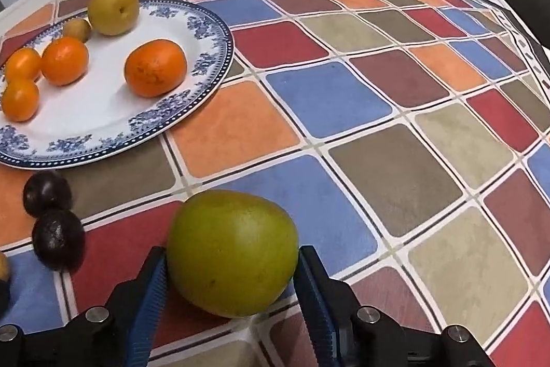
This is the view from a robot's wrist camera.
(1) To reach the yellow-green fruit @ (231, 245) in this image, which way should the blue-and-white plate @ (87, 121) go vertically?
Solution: Down
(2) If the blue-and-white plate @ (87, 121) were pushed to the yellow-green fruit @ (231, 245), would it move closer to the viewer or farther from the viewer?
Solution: Closer
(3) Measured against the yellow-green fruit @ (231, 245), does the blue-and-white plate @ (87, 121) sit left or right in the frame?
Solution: Left
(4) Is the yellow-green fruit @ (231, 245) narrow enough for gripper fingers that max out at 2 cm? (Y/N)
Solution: N
